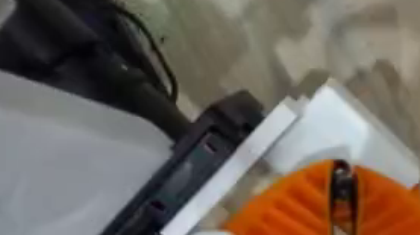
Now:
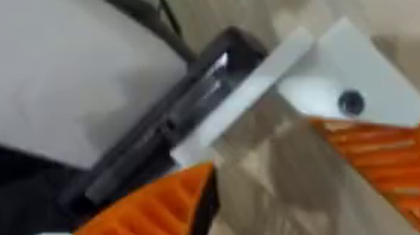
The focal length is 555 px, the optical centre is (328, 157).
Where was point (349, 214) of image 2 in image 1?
out of view
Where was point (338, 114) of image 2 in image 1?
hidden
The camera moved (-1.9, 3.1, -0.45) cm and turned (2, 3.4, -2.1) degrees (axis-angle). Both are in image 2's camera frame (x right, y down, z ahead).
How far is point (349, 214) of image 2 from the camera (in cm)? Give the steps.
Same point in image 1: out of view, so can't triangulate
Estimated depth ≈ 41.8 cm
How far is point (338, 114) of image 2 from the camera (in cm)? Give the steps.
Same point in image 1: hidden, so can't triangulate
Estimated depth ≈ 22.1 cm
